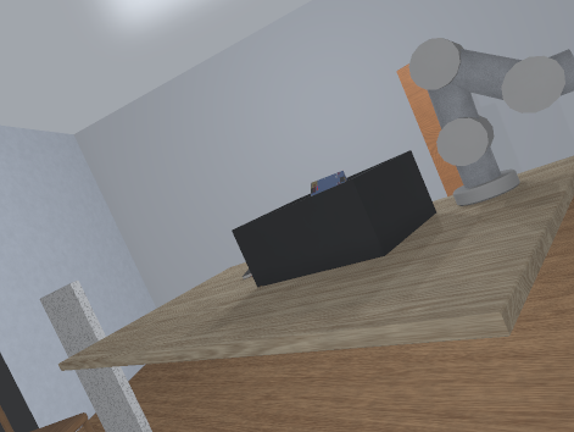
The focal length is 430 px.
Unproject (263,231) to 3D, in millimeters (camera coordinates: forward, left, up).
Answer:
(1066, 58, -39)

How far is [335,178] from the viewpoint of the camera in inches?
44.36

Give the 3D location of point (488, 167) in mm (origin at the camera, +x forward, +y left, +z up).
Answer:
(1008, -455, 107)

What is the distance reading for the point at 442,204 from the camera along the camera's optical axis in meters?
1.182

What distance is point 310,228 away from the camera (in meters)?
0.976

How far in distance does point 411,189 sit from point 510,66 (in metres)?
0.313

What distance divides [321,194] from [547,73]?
0.486 metres

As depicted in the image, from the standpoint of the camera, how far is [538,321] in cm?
190.1

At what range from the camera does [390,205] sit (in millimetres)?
952

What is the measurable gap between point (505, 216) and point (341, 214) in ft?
0.983

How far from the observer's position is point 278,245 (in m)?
1.051

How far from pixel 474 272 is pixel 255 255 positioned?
63.0cm

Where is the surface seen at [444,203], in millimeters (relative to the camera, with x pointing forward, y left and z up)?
(1192, -425, 33)

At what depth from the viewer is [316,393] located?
2.067m

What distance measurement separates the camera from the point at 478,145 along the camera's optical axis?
983mm

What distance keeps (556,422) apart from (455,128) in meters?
0.960

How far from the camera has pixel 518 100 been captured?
2.971 feet
